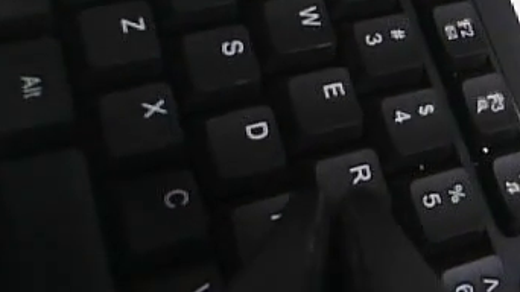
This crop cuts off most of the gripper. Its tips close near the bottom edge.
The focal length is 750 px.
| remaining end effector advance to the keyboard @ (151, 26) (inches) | 2.0 |
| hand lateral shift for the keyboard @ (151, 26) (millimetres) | left by 38 |
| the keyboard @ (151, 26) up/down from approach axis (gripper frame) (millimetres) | up by 28 |
